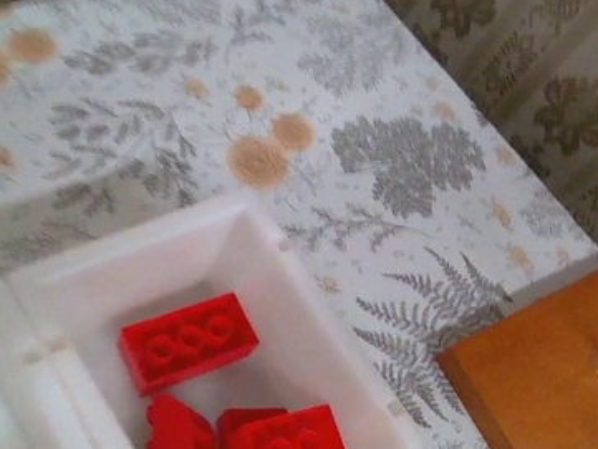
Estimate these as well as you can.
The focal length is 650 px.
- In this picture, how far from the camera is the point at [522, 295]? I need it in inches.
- I'd estimate 17.7 inches.
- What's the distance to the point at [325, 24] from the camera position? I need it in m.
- Close to 0.529 metres.
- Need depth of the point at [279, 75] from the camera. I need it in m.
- Its depth is about 0.478 metres.
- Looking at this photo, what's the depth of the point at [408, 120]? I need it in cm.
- 50.4 centimetres, roughly.
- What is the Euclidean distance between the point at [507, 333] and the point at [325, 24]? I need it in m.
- My estimate is 0.282 metres.
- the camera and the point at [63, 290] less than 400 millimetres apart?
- Yes.
